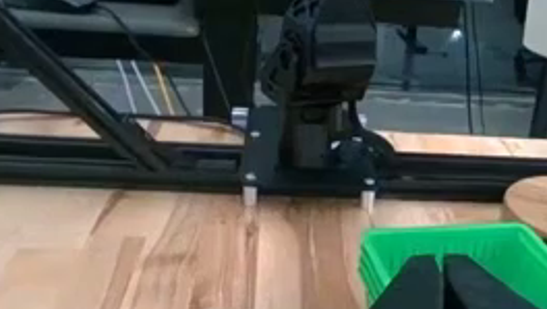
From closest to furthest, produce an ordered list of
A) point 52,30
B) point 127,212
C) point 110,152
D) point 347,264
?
1. point 347,264
2. point 127,212
3. point 110,152
4. point 52,30

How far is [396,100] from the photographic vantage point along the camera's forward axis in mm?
3430

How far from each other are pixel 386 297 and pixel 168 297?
1.319 feet

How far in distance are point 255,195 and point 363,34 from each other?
169mm

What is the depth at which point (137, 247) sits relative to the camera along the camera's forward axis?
52.9cm

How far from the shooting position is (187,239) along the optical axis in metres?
0.544

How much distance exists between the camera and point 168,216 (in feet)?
1.889

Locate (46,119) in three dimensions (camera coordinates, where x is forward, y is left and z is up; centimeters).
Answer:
(74.8, 23.2, 3.7)

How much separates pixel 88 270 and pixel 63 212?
0.307 ft

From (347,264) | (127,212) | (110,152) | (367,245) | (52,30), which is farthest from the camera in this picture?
(52,30)

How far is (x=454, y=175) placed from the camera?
0.645 m

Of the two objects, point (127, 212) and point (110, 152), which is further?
point (110, 152)

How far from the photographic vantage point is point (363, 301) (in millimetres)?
470

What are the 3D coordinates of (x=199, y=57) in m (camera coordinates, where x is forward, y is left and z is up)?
(0.992, 0.100, 0.139)

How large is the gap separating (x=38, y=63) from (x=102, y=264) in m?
0.186

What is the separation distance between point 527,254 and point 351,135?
0.803 ft

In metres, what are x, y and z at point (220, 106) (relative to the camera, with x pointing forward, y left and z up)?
(1.028, 0.073, 0.071)

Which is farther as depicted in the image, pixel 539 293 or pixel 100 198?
pixel 100 198

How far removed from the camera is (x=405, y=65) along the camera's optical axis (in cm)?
342.4

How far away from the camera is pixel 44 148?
0.660 m

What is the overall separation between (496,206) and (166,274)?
31.1cm

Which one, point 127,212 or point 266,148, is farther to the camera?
point 266,148

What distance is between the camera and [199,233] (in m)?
0.552
